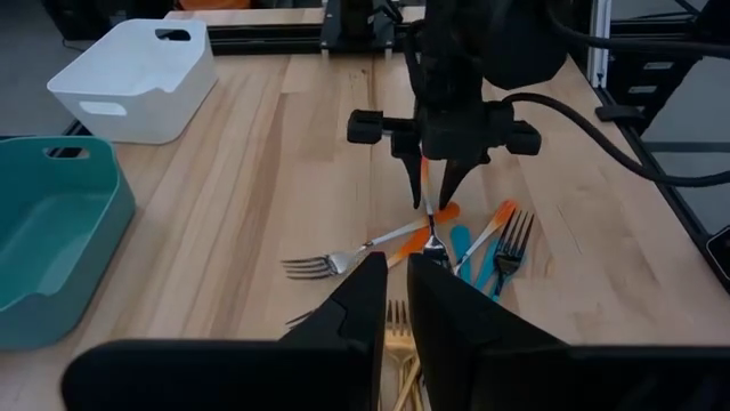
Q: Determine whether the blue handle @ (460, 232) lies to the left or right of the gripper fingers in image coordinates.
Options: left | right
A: right
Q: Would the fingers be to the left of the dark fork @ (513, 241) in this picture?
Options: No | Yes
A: Yes
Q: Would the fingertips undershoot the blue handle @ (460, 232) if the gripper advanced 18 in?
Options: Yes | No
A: No
